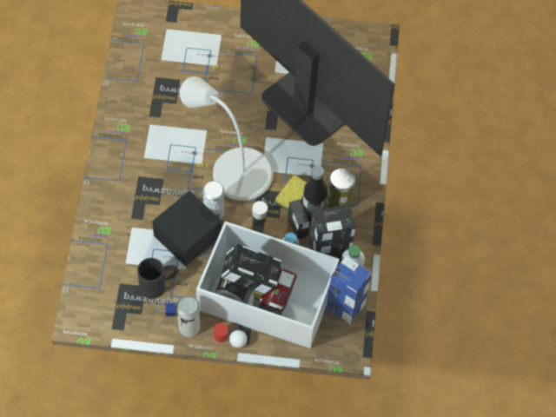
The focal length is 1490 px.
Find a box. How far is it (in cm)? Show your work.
Pixel: (187, 228)
Edge pixels: (166, 248), (207, 207)
Apparent size = √((207 − 166)² + (248 − 207)²) = 58 px
Real size ≈ 14.6 cm
Distance from the camera = focal length × real size ÷ apparent size = 1490 × 14.6 ÷ 58 = 375.1 cm
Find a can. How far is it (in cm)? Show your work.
Pixel: (340, 188)
Edge pixels: (339, 205), (343, 167)
Apparent size = √((343 − 339)² + (205 − 167)²) = 38 px
Real size ≈ 10.2 cm
Distance from the camera = focal length × real size ÷ apparent size = 1490 × 10.2 ÷ 38 = 399.9 cm
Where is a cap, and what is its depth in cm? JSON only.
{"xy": [260, 210], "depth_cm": 384.1}
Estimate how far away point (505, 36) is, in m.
5.050
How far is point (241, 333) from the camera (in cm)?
366.3
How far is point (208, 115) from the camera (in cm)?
400.6
